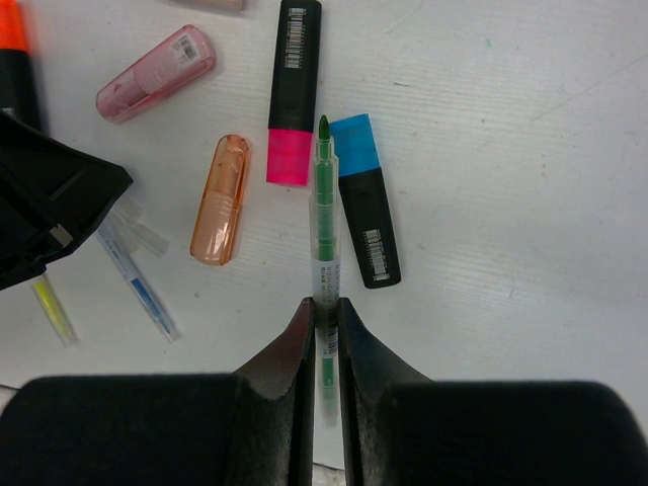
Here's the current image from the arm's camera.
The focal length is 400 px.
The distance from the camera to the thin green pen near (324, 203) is 4.3 inches.
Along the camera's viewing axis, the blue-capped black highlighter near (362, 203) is 9.4 inches out.
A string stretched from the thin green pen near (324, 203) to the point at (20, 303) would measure 12.3 inches.
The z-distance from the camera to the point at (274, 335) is 11.1 inches.
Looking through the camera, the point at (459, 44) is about 8.9 inches away.
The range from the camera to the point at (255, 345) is 11.2 inches.
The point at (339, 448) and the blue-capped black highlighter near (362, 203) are 7.2 inches apart.
